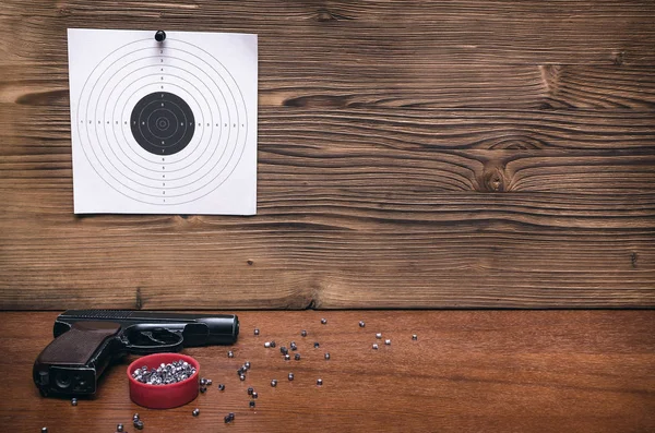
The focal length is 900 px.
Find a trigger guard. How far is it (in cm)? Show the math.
Position in the image: (157, 347)
Opposite edges: (127, 348), (183, 341)
Size in pixels = √((183 − 127)² + (348 − 341)²) = 56 px
Actual size ≈ 4.7 cm
Distance = focal length × actual size ÷ size in pixels = 900 × 4.7 ÷ 56 = 75.5 cm
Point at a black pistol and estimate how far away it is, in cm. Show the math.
Position in the image: (118, 340)
Opposite edges: (35, 362), (236, 316)
Size in pixels = √((236 − 35)² + (362 − 316)²) = 206 px
Actual size ≈ 16.8 cm
Distance = focal length × actual size ÷ size in pixels = 900 × 16.8 ÷ 206 = 73.4 cm
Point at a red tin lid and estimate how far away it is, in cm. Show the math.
Position in the image: (163, 391)
Opposite edges: (130, 385), (198, 382)
Size in pixels = √((198 − 130)² + (385 − 382)²) = 68 px
Actual size ≈ 5.0 cm
Distance = focal length × actual size ÷ size in pixels = 900 × 5.0 ÷ 68 = 66.2 cm
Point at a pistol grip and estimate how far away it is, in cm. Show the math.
Position in the image: (75, 359)
Opposite edges: (39, 389), (116, 323)
Size in pixels = √((116 − 39)² + (389 − 323)²) = 101 px
Actual size ≈ 7.6 cm
Distance = focal length × actual size ÷ size in pixels = 900 × 7.6 ÷ 101 = 67.7 cm
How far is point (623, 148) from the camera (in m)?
0.878
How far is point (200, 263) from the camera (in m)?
0.861
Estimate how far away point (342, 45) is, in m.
0.838
